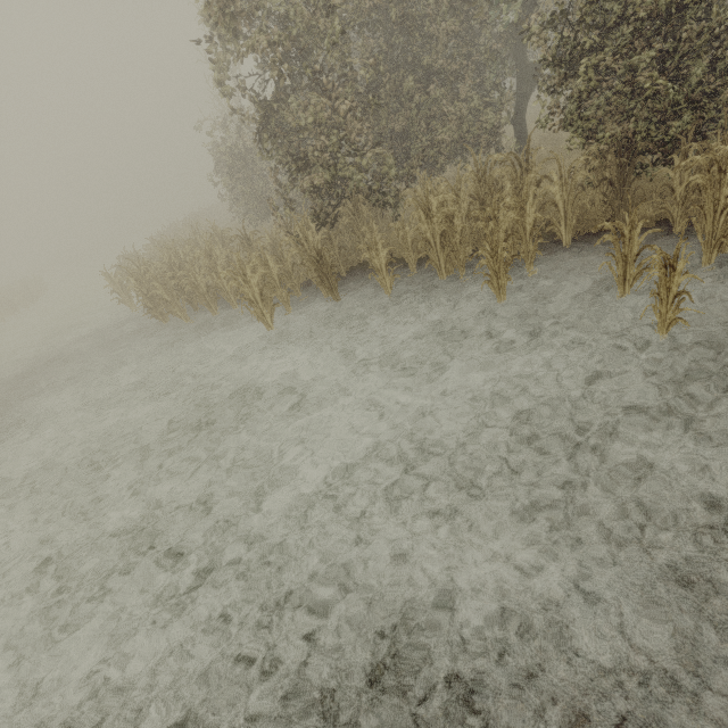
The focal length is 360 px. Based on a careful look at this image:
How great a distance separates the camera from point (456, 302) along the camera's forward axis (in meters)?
6.82

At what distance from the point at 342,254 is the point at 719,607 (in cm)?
921

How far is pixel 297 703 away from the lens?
2.73m

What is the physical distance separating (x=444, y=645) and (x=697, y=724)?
1.45 m

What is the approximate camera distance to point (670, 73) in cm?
543

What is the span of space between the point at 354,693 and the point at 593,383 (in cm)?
382

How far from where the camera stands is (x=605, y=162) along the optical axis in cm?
666

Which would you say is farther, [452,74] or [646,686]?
[452,74]

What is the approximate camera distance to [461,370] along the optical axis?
5207 mm

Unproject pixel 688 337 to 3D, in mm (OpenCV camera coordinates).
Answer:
(3830, -315, 4293)

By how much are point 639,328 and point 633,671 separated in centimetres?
386

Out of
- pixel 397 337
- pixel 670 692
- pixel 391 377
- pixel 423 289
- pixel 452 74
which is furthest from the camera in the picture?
pixel 452 74

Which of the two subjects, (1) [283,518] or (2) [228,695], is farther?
(1) [283,518]

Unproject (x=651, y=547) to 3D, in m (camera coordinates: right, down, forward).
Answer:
(2.19, 1.40, 2.77)

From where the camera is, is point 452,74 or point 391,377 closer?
point 391,377

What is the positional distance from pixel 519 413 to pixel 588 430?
2.33 feet

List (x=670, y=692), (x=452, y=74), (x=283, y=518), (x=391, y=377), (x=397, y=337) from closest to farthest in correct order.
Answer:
(x=670, y=692)
(x=283, y=518)
(x=391, y=377)
(x=397, y=337)
(x=452, y=74)

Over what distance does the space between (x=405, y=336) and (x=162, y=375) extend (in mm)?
6009

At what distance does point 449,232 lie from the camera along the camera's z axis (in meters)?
6.97

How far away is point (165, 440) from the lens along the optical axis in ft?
20.7

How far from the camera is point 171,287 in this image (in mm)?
10859

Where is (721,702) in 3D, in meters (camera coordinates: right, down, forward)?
(2.04, 1.93, 2.07)

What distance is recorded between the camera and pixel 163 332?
37.4 ft
